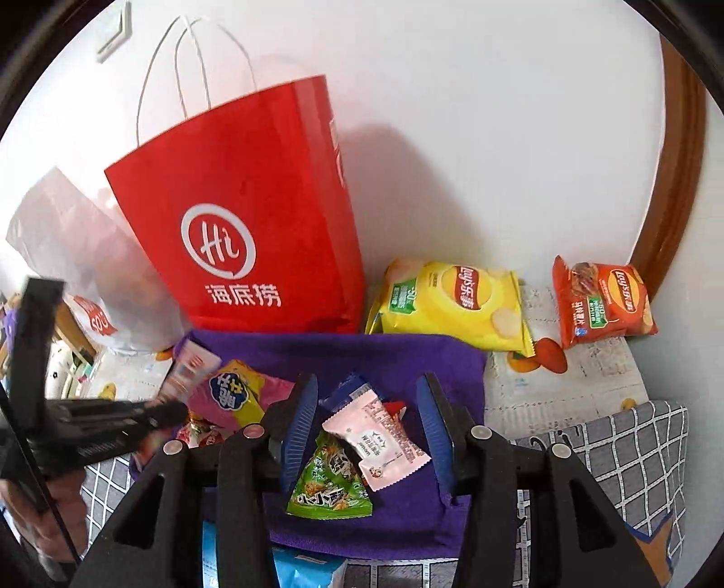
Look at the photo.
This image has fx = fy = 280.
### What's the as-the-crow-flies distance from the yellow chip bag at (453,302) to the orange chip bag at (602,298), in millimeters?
Close to 215 millimeters.

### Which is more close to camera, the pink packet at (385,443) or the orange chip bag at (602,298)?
The pink packet is nearer the lens.

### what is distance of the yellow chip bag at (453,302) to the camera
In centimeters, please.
Its depth is about 29.1 centimeters.

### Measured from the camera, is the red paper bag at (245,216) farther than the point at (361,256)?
No.

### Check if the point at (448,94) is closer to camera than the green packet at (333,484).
No.

